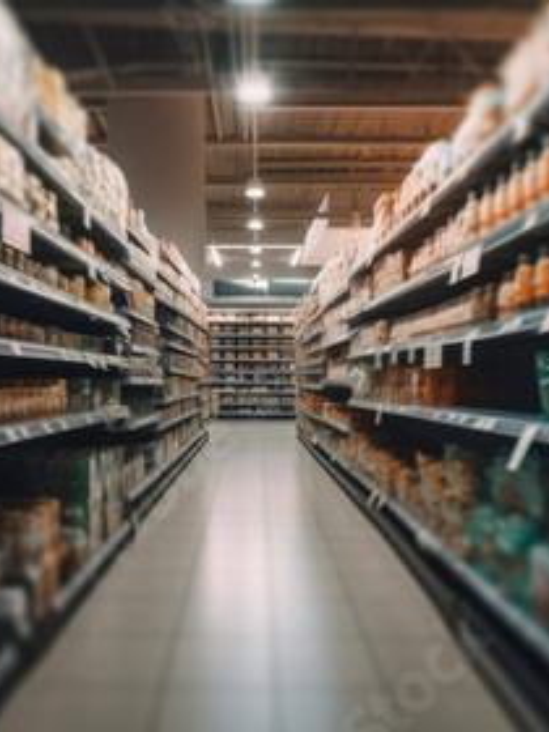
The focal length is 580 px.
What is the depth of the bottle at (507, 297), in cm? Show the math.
Endpoints: (510, 273), (510, 314)
Physical span ≈ 15.0 cm
Span in pixels = 314 - 273 = 41 px
Depth = focal length · physical span / span in pixels = 580 · 15.0 / 41 = 212.2 cm
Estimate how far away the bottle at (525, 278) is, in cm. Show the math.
Endpoints: (523, 254), (524, 309)
Physical span ≈ 19.0 cm
Span in pixels = √((524 - 523)² + (309 - 254)²) = 55 px
Depth = focal length · physical span / span in pixels = 580 · 19.0 / 55 = 200.4 cm
